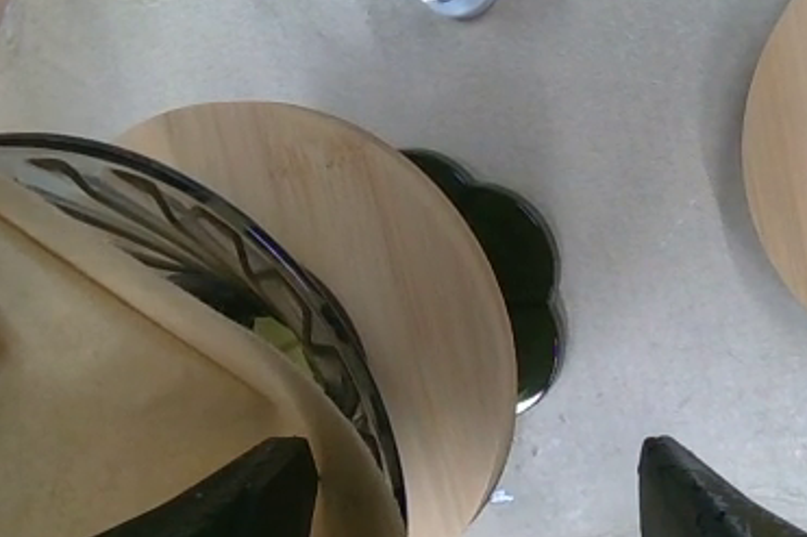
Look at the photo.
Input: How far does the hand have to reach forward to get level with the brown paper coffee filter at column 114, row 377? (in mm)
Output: Roughly 7 mm.
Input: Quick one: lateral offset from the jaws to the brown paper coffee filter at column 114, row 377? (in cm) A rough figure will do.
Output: Just about 6 cm left.
